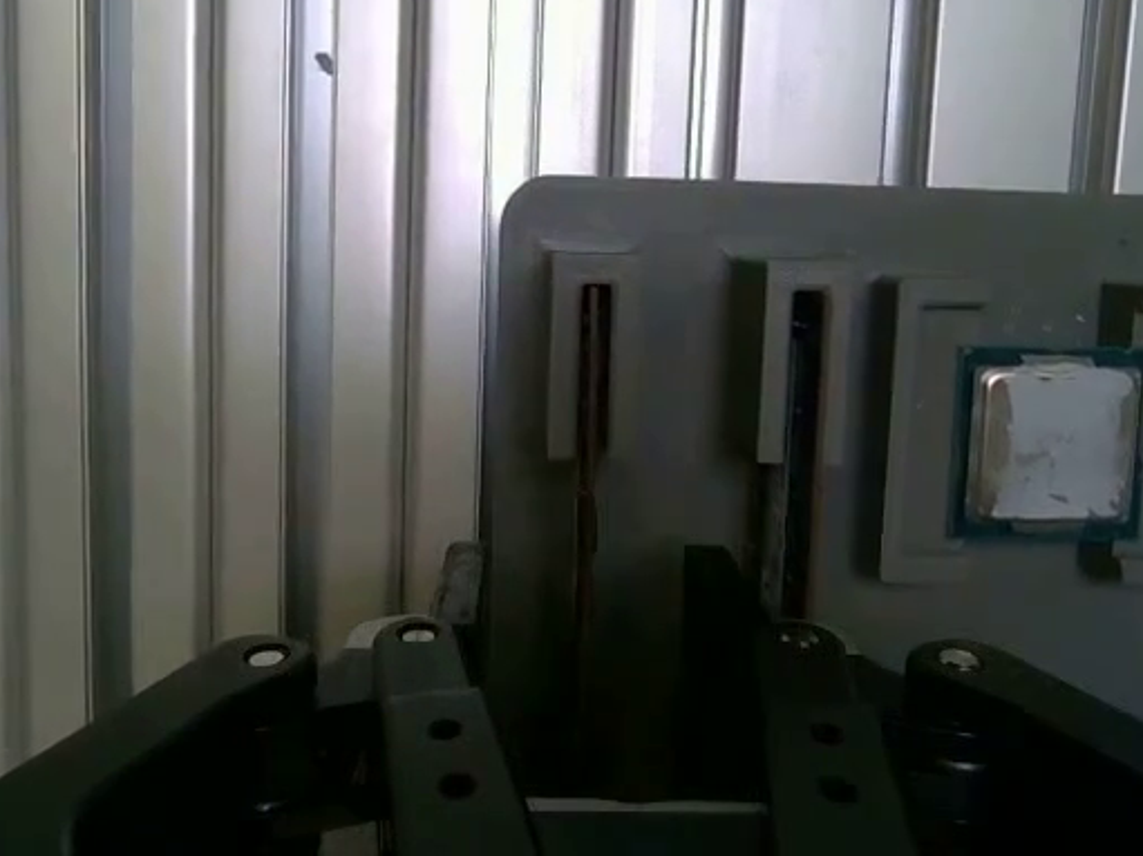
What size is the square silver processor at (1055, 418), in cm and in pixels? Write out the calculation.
Real span ≈ 3.1 cm
Endpoints: (1047, 524), (1061, 359)
Span in the image = √((1061 − 1047)² + (524 − 359)²) = 166 px
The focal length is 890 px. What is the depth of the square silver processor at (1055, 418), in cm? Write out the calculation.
Distance from the camera = focal length × real span ÷ span in the image = 890 × 3.1 ÷ 166 = 16.6 cm
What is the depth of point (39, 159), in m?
0.173
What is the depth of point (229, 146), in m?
0.173
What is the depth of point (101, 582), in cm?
18.1
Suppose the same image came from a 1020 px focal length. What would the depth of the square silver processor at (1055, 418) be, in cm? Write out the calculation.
Distance from the camera = focal length × real span ÷ span in the image = 1020 × 3.1 ÷ 166 = 19.0 cm
